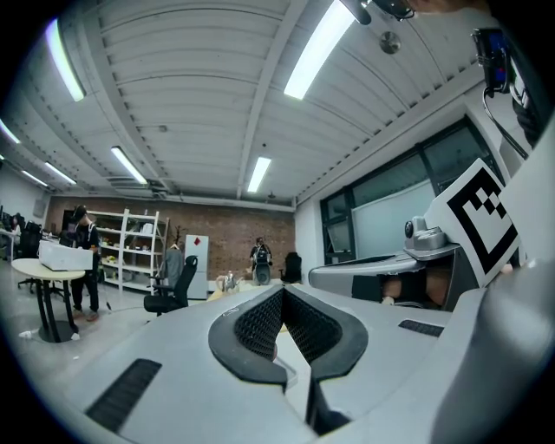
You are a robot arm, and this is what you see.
The point at (332,125) appears at a camera distance of 1.58m.
The point at (169,155) sits 1.92m from the camera.
Subtracting the depth of the point at (205,178) from that of the point at (215,233) gives 0.58m.
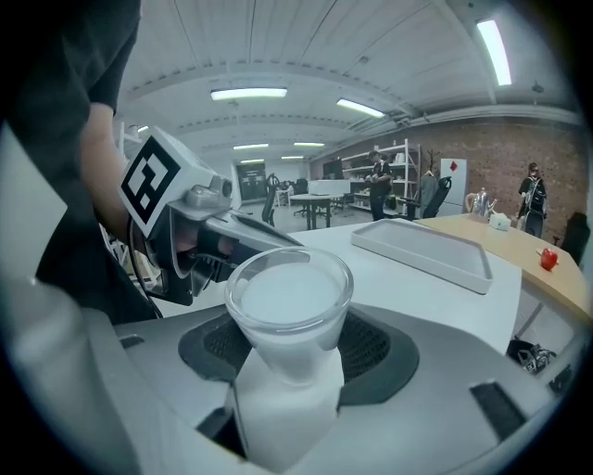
The point at (369,284) appears at a camera distance of 0.25m.
The point at (396,160) sits 2.83m from the camera.
Subtracting the depth of the point at (376,282) from that of the point at (258,175) gives 5.95m.
